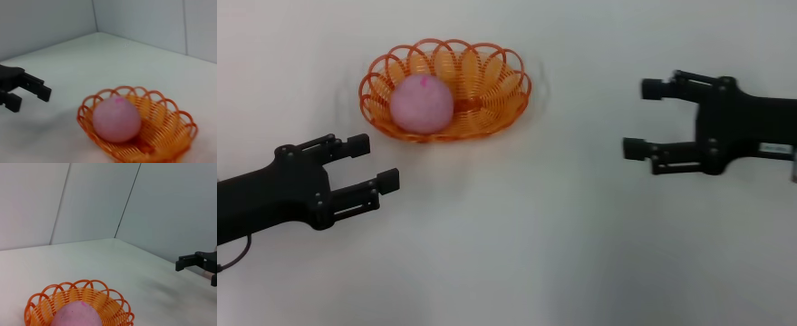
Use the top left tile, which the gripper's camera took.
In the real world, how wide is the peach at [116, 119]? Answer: 6.4 cm.
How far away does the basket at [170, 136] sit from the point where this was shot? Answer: 37.6 cm.
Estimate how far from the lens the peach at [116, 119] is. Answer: 37.9 cm.
